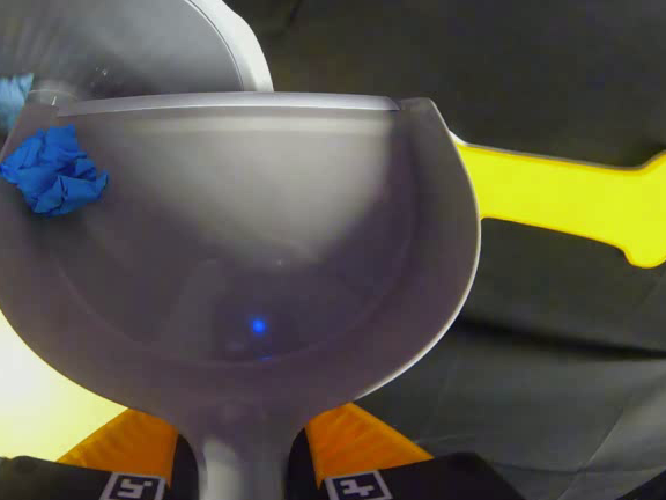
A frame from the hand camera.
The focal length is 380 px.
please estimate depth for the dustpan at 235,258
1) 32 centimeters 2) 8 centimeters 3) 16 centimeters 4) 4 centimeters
3) 16 centimeters
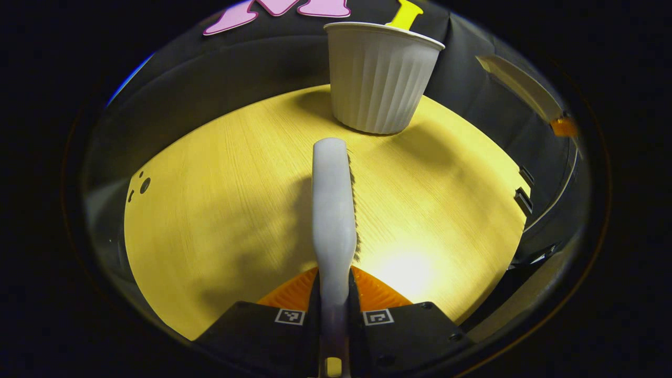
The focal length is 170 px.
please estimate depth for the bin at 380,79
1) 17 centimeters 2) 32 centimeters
1) 17 centimeters
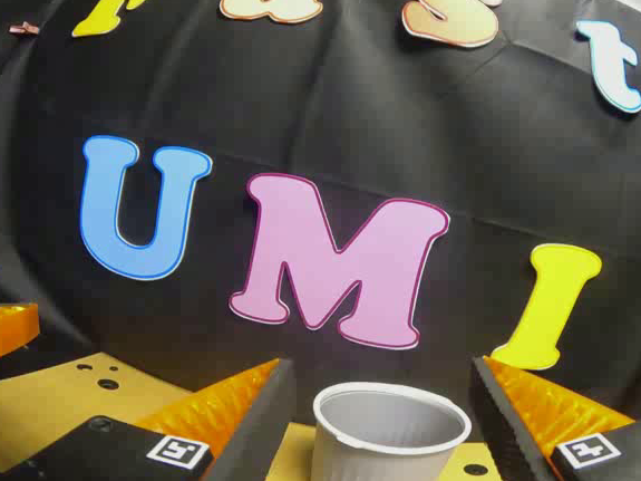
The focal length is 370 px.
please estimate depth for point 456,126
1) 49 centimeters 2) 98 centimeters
1) 49 centimeters
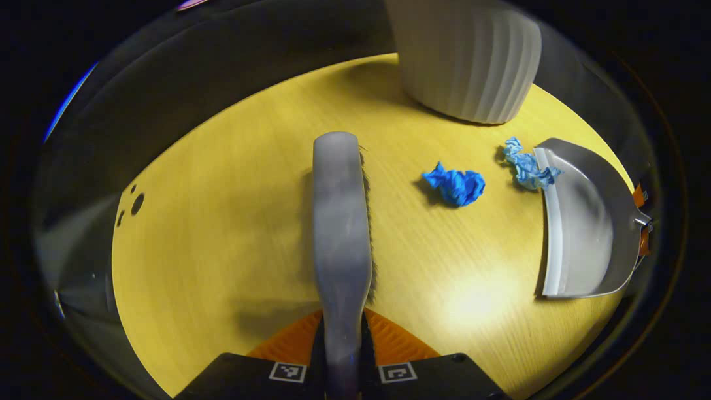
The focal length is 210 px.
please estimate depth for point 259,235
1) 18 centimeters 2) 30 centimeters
1) 18 centimeters
